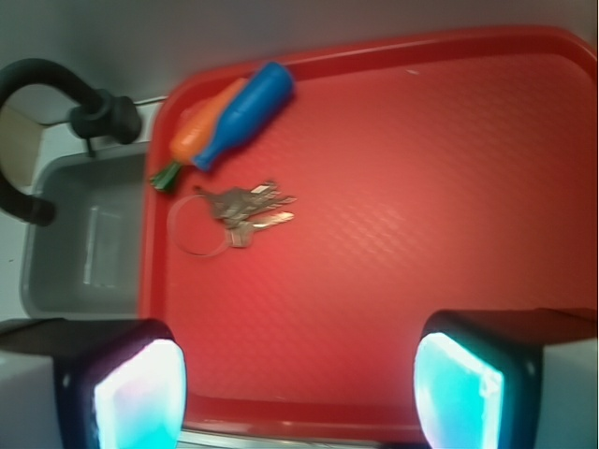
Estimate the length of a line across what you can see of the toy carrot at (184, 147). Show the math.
Real size ≈ 12.6 cm
Edge pixels: (154, 186), (238, 79)
Apparent size = √((238 - 154)² + (186 - 79)²) = 136 px
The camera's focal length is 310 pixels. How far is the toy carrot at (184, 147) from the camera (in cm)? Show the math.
Depth = focal length × real size / apparent size = 310 × 12.6 / 136 = 28.7 cm
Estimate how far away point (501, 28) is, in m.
0.239
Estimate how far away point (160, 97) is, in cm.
32.8
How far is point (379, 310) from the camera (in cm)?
22.7
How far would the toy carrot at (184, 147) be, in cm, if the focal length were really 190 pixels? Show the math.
Depth = focal length × real size / apparent size = 190 × 12.6 / 136 = 17.6 cm
